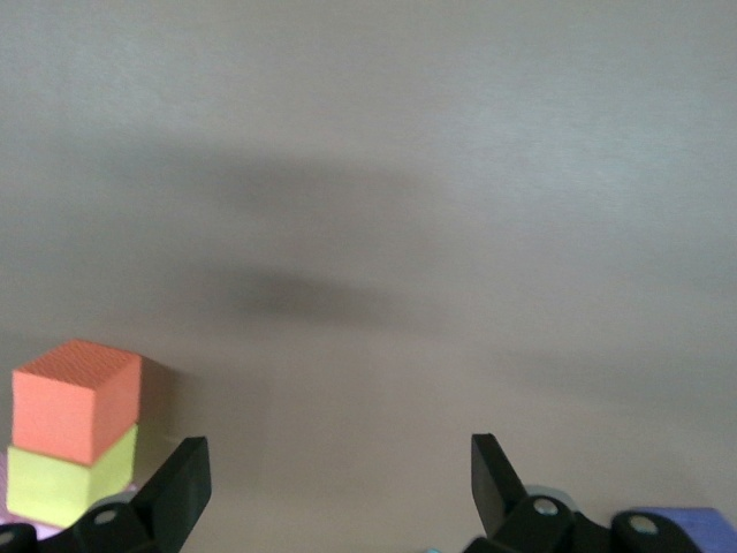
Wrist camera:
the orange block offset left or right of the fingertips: 19 cm to the left.
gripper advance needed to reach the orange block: 14 cm.
